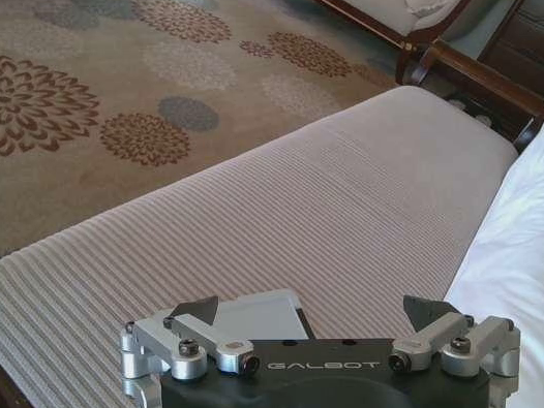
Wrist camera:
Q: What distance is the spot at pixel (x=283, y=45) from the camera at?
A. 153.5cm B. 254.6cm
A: B
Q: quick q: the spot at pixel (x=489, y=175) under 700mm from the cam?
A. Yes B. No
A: B
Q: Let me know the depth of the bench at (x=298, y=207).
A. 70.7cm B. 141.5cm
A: A
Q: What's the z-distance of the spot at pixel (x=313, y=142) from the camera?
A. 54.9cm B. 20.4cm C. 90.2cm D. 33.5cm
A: C
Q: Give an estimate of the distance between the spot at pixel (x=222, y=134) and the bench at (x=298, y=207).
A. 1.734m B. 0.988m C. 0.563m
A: B
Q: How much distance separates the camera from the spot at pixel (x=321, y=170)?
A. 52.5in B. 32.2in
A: B
